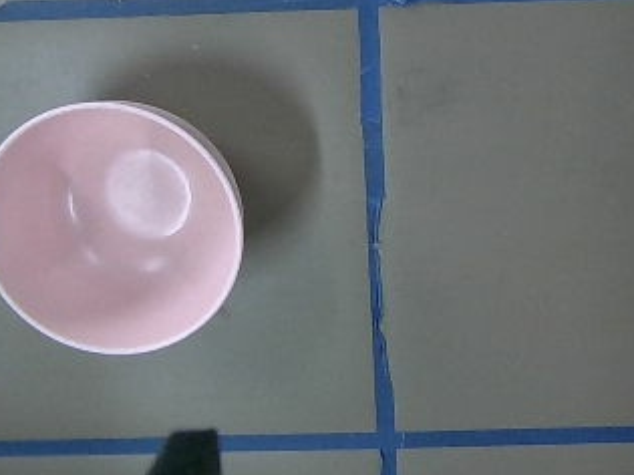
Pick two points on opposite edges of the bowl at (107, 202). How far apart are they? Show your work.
Physical size: about 11.5 cm
Edges: (108, 101), (108, 353)
Size in pixels = 353 - 101 = 252 px
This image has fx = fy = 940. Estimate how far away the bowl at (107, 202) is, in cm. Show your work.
Distance = focal length * physical size / size in pixels = 940 * 11.5 / 252 = 42.9 cm
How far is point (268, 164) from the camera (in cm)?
46.3
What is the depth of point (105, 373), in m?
0.491
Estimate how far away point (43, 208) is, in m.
0.445
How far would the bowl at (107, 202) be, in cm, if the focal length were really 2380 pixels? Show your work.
Distance = focal length * physical size / size in pixels = 2380 * 11.5 / 252 = 108.6 cm
